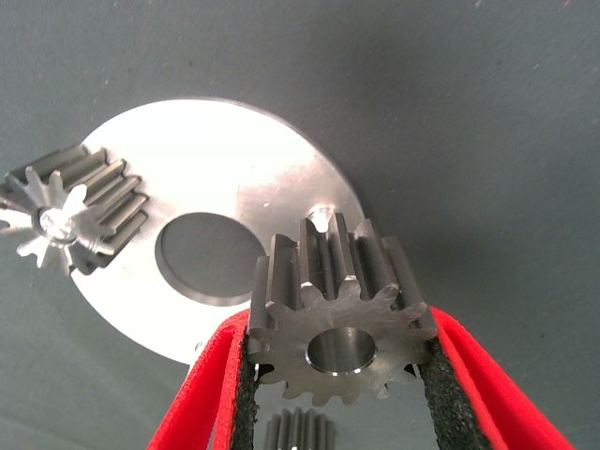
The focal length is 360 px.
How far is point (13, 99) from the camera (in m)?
0.137
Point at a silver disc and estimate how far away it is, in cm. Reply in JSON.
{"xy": [216, 157], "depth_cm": 13.6}
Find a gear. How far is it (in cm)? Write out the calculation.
Location: (328, 344)
Opposite edges: (249, 350), (412, 278)
Apparent size = sqrt((412 - 249)^2 + (350 - 278)^2) = 178 px
Actual size ≈ 4.0 cm
Distance = focal length * actual size / apparent size = 360 * 4.0 / 178 = 8.1 cm
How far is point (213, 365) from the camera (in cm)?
7.6
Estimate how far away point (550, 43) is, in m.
0.117
